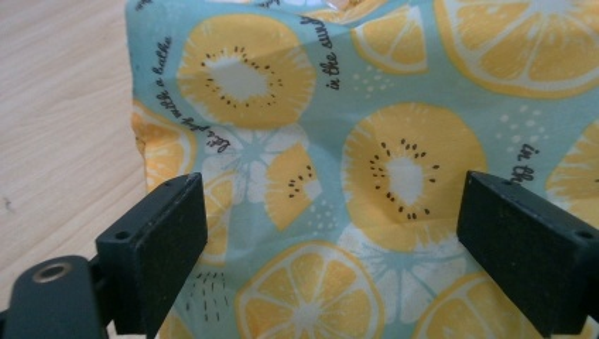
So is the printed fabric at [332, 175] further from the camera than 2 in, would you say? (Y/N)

Y

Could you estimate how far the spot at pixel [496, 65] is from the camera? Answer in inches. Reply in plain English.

The spot at pixel [496, 65] lies at roughly 3.2 in from the camera.

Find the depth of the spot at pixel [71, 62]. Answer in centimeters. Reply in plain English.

The z-distance from the camera to the spot at pixel [71, 62] is 25.8 cm.

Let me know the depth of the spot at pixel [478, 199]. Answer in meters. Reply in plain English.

In this image, the depth of the spot at pixel [478, 199] is roughly 0.084 m.

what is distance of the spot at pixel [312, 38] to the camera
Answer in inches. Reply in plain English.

The z-distance from the camera to the spot at pixel [312, 38] is 3.5 in.

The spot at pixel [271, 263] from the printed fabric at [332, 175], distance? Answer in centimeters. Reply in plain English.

The distance of the spot at pixel [271, 263] from the printed fabric at [332, 175] is about 3.4 cm.

